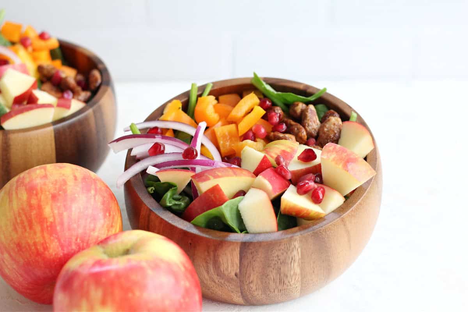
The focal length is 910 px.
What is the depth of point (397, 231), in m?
0.646
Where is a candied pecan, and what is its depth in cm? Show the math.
Pixel: (310, 121)
Edge pixels: (308, 105), (312, 137)
Apparent size = √((312 - 308)² + (137 - 105)²) = 32 px
Actual size ≈ 2.3 cm
Depth = focal length × actual size / apparent size = 910 × 2.3 / 32 = 65.4 cm
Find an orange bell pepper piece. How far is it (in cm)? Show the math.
Pixel: (243, 107)
Edge pixels: (227, 121), (256, 95)
Apparent size = √((256 - 227)² + (121 - 95)²) = 39 px
Actual size ≈ 2.7 cm
Depth = focal length × actual size / apparent size = 910 × 2.7 / 39 = 63.0 cm
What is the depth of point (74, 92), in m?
0.712
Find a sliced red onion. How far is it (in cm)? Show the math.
Pixel: (180, 128)
Edge pixels: (126, 126), (219, 152)
Apparent size = √((219 - 126)² + (152 - 126)²) = 97 px
Actual size ≈ 6.6 cm
Depth = focal length × actual size / apparent size = 910 × 6.6 / 97 = 61.9 cm
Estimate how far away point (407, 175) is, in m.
0.709
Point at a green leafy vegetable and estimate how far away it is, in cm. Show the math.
Pixel: (224, 215)
Edge pixels: (192, 220), (240, 213)
Apparent size = √((240 - 192)² + (220 - 213)²) = 49 px
Actual size ≈ 2.9 cm
Depth = focal length × actual size / apparent size = 910 × 2.9 / 49 = 53.9 cm
